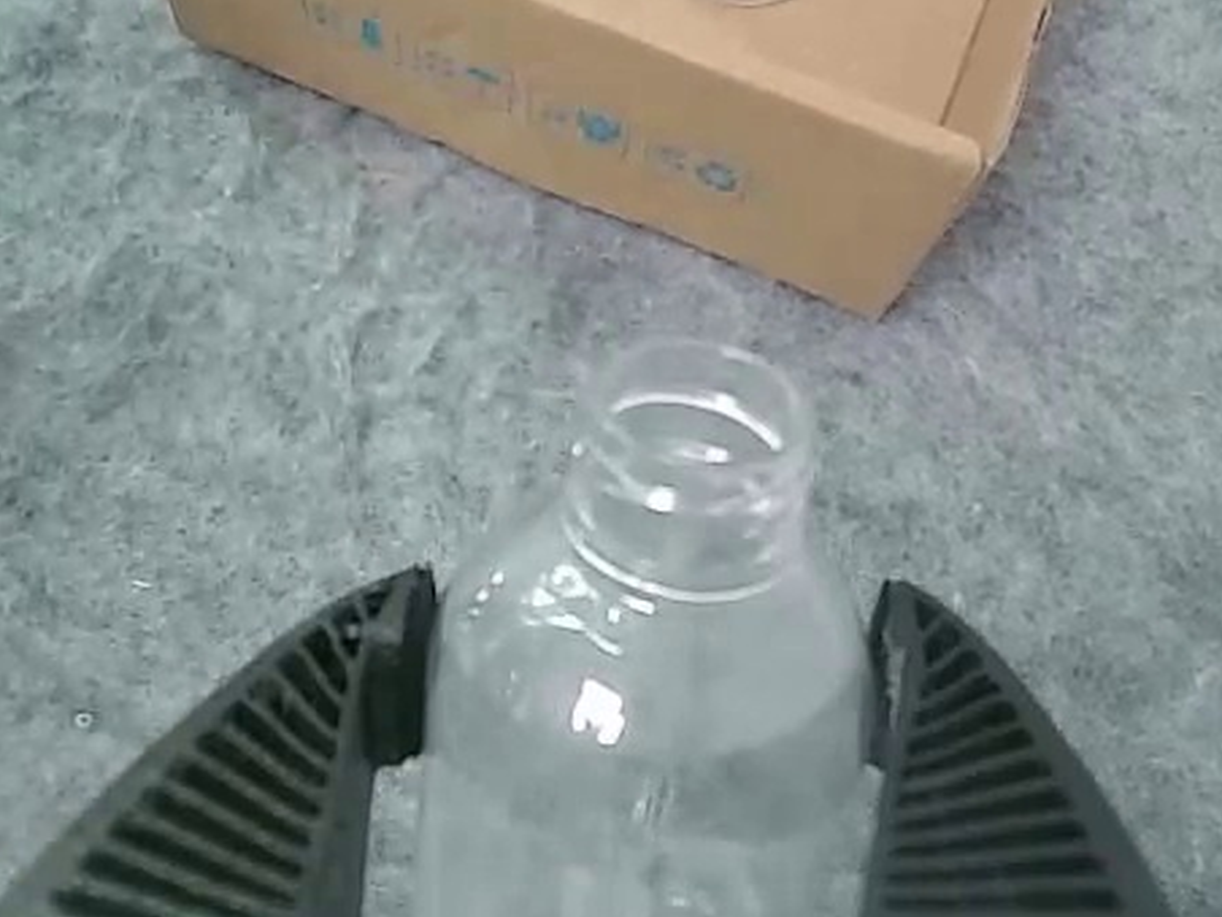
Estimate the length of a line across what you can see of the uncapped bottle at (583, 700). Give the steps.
Actual size ~ 4.6 cm
Endpoints: (430, 690), (865, 719)
Size in the image = sqrt((865 - 430)**2 + (719 - 690)**2) = 436 px
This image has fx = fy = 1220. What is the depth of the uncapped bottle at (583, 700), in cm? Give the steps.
Depth = focal length * actual size / size in the image = 1220 * 4.6 / 436 = 12.9 cm
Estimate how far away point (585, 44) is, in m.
0.202
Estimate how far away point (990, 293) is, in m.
0.242
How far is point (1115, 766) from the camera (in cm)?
20.7
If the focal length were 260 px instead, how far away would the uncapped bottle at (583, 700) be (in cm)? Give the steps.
Depth = focal length * actual size / size in the image = 260 * 4.6 / 436 = 2.7 cm
